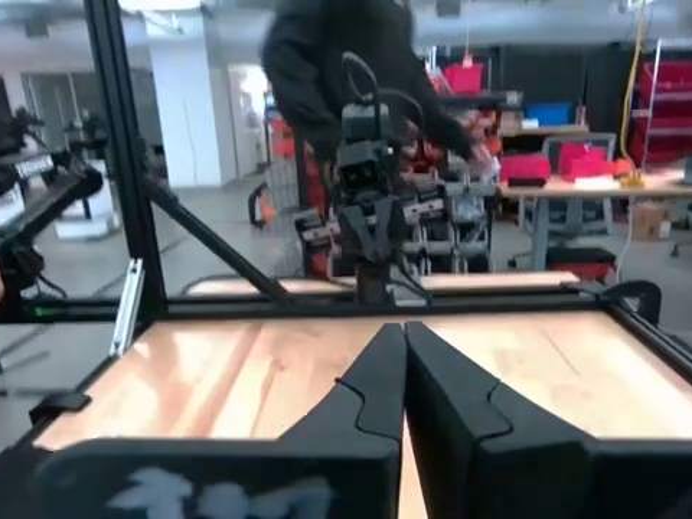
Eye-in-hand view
Relative to the camera, the surface at (25, 235) sits at a depth of 75 centimetres.
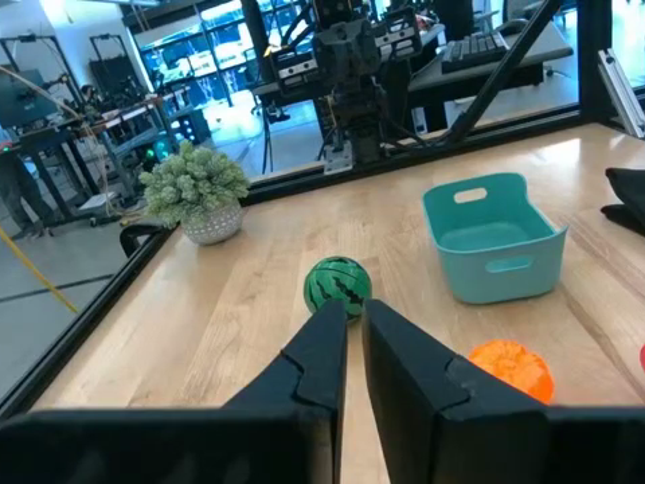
Relative to the camera, the surface at (493, 41) sits at a depth of 115 centimetres.
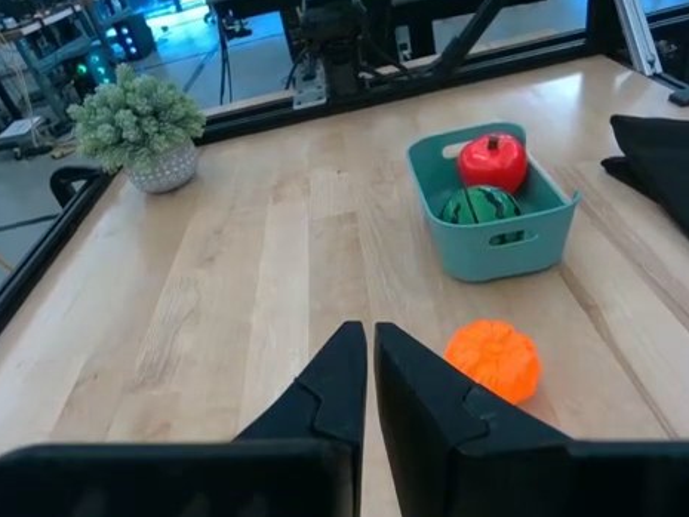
Relative to the camera, the surface at (586, 375) sits at a depth of 28 centimetres.
